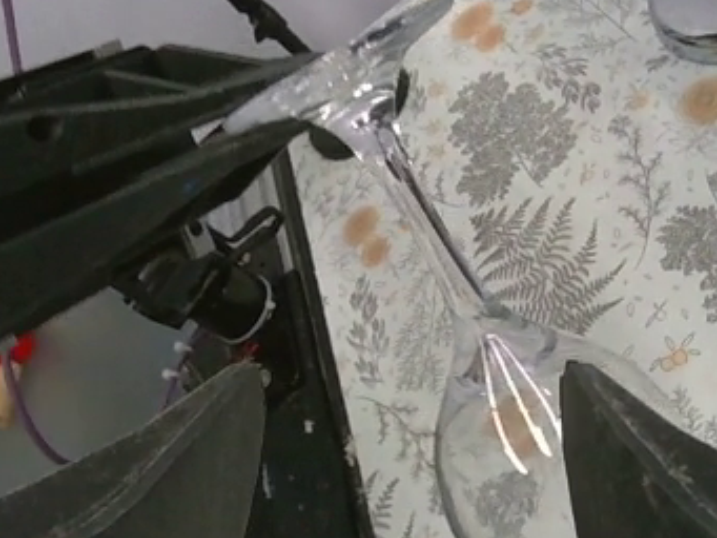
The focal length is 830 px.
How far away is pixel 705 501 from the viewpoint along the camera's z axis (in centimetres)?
8.1

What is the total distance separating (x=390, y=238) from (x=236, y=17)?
1.140 ft

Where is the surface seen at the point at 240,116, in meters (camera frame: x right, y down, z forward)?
(-0.033, -0.043, 0.236)

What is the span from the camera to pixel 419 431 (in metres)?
0.566

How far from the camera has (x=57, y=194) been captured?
245mm

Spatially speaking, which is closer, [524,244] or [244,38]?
[524,244]

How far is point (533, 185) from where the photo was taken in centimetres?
60.8

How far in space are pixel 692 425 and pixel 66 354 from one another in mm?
732

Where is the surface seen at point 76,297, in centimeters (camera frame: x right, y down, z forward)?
(-8.2, 0.8, 24.9)

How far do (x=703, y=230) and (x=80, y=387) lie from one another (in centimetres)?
66.8

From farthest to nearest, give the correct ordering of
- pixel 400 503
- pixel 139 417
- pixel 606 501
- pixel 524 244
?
pixel 139 417 → pixel 524 244 → pixel 400 503 → pixel 606 501

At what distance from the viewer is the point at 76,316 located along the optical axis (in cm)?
99.0

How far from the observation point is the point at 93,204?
0.241 m

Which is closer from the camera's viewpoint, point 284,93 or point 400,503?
point 284,93

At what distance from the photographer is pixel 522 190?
2.008 ft

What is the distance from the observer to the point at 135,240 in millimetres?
246

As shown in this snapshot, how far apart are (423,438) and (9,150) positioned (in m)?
0.387

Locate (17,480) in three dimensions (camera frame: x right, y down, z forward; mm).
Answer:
(-358, 223, 896)

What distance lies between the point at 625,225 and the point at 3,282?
1.334ft

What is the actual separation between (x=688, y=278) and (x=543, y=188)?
5.70 inches

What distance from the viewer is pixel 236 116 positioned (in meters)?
0.236

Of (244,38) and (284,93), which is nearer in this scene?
(284,93)

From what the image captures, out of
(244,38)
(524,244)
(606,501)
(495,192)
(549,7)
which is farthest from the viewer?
(244,38)
